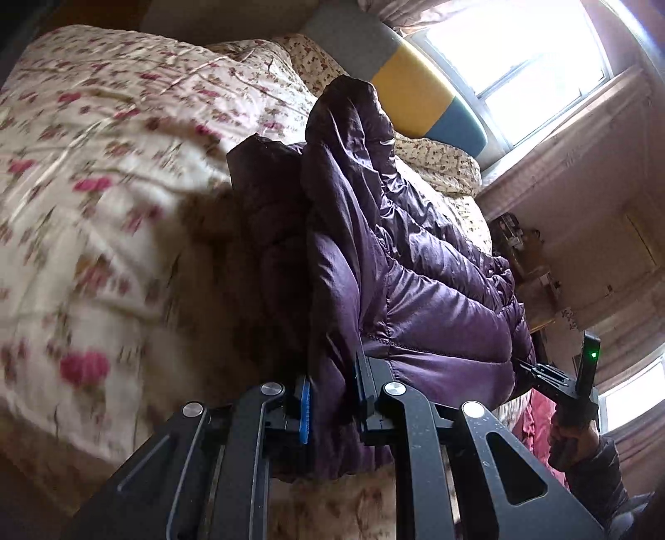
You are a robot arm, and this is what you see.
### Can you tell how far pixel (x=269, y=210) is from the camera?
136 mm.

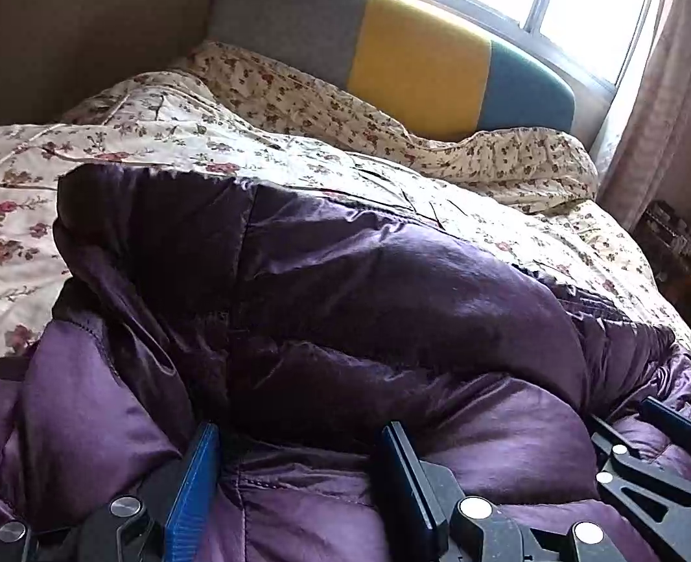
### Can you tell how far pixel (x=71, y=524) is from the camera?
61 mm.

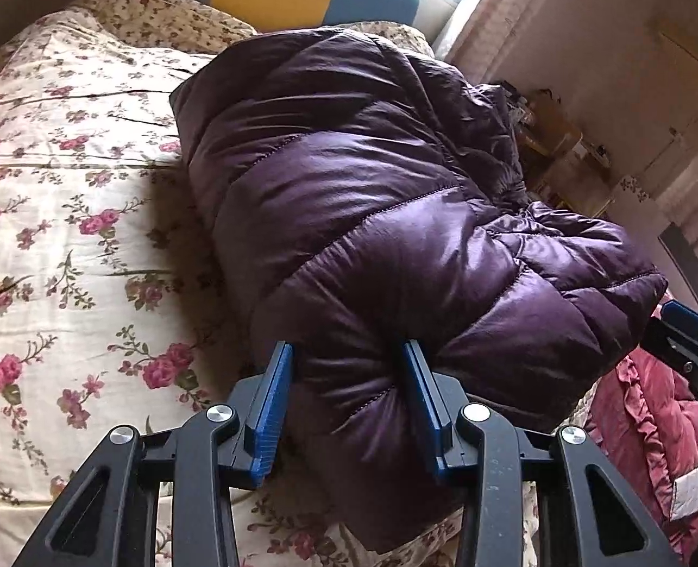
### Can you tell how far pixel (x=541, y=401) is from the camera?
106 mm.

